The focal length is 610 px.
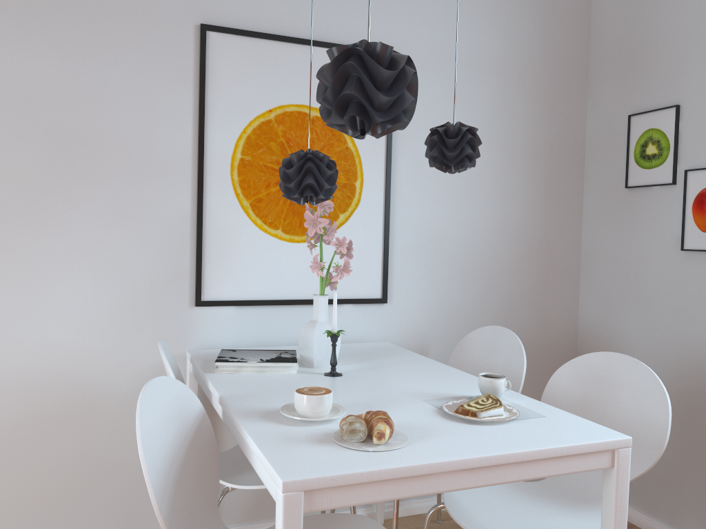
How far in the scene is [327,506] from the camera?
1139 mm

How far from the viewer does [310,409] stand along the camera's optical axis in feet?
4.73

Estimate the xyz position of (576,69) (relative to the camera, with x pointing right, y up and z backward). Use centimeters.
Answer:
(115, 90, -291)

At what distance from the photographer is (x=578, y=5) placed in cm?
290

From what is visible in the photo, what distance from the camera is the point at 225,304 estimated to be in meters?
2.34

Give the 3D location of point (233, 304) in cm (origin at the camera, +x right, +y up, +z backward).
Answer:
(-39, -18, -235)

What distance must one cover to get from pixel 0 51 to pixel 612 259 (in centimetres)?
260

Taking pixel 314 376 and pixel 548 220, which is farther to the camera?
pixel 548 220

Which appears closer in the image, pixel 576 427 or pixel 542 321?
pixel 576 427

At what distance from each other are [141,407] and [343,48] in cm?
109

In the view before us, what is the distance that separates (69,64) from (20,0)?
0.25 m

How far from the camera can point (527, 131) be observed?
2826mm

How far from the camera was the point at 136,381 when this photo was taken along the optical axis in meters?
2.25

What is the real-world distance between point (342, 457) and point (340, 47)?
43.8 inches

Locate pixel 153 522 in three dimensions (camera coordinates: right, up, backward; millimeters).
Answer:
(-679, -994, -2291)

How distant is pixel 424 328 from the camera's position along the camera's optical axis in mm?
2675

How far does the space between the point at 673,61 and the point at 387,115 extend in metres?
1.53

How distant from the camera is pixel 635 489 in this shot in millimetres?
2657

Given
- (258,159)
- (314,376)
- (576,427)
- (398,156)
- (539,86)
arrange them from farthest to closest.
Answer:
1. (539,86)
2. (398,156)
3. (258,159)
4. (314,376)
5. (576,427)

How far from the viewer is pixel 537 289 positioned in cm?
289

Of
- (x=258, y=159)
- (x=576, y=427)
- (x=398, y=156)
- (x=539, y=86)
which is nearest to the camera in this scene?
(x=576, y=427)

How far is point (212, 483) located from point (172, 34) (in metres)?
1.58

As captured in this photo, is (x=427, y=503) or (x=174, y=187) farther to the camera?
(x=427, y=503)
